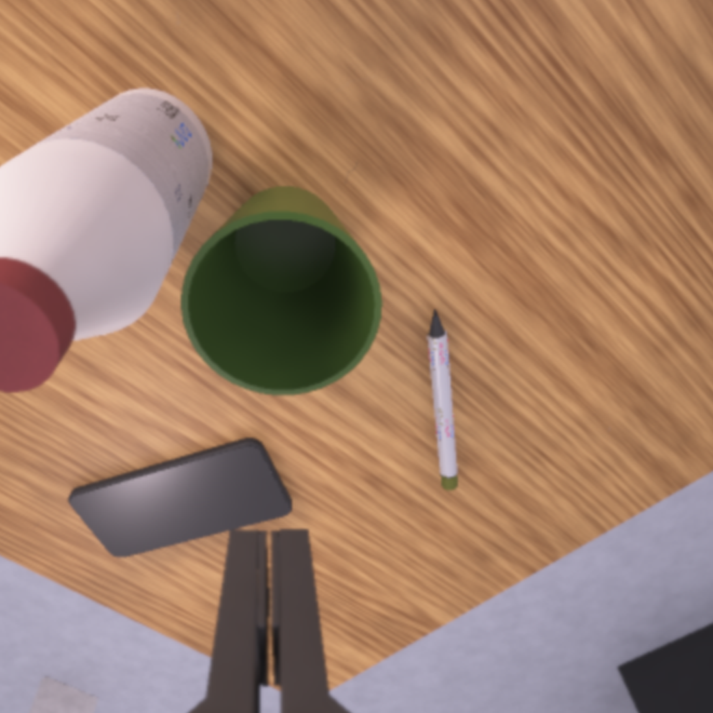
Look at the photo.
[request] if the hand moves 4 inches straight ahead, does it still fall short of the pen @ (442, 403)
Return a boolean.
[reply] true
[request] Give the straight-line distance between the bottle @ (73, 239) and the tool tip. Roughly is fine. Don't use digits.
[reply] four inches
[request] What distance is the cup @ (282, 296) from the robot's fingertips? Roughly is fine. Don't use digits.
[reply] eight inches
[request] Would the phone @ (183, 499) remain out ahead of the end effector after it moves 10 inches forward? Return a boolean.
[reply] false
